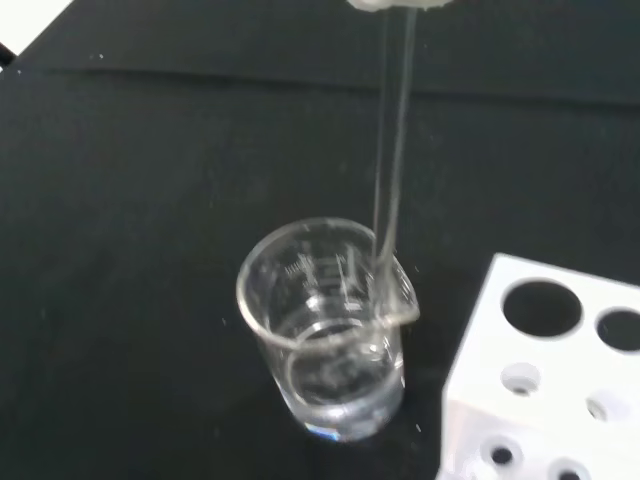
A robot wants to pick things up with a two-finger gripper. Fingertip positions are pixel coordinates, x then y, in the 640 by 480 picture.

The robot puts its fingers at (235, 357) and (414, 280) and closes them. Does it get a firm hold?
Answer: Yes

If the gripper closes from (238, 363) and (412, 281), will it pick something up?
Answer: Yes

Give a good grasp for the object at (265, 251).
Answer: [[232, 342], [426, 292]]

